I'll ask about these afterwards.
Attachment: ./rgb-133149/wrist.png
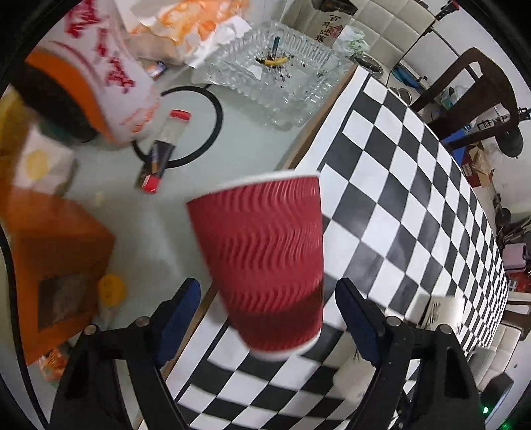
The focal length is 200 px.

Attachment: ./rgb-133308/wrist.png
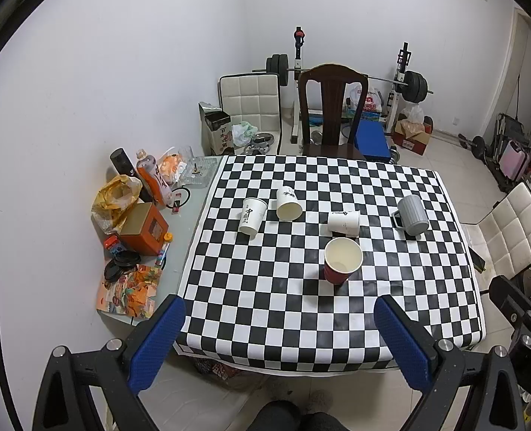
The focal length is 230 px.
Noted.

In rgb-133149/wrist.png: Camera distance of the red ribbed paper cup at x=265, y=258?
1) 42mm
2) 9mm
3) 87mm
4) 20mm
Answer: 3
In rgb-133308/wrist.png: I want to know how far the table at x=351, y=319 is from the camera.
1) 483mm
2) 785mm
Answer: 1
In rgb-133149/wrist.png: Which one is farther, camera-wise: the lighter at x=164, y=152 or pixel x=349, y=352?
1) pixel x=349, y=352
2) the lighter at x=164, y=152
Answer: 2
